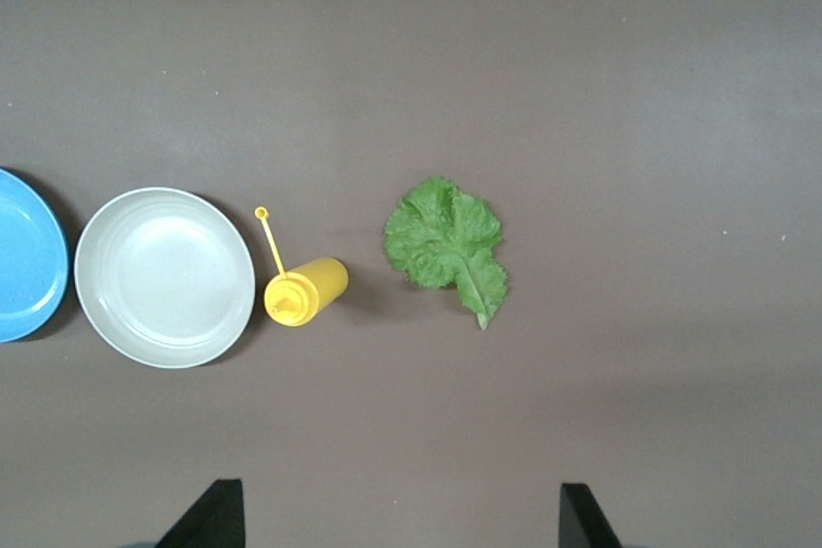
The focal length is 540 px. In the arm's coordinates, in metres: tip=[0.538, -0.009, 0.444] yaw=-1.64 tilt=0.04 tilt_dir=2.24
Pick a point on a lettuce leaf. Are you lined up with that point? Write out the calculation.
Lettuce leaf: pixel (443, 230)
Where the gripper would land: (440, 296)
Offset right in the image ≈ 0.006 m
Offset up in the image ≈ 0.074 m
Image right, in the arm's axes = (cos(yaw), sin(yaw)) = (cos(-1.64), sin(-1.64)) = (-0.069, -0.998)
Image up, in the arm's axes = (-sin(yaw), cos(yaw)) = (0.998, -0.069)
Move = offset right × image right + offset up × image up = 0.006 × (-0.069, -0.998) + 0.074 × (0.998, -0.069) = (0.073, -0.011) m
New position = tip + move = (0.538, -0.009) + (0.073, -0.011) = (0.611, -0.020) m
Length of the move = √(0.073² + (-0.011)²) = 0.074 m
Lined up (within 0.02 m)? 0.074 ≥ 0.02, so no
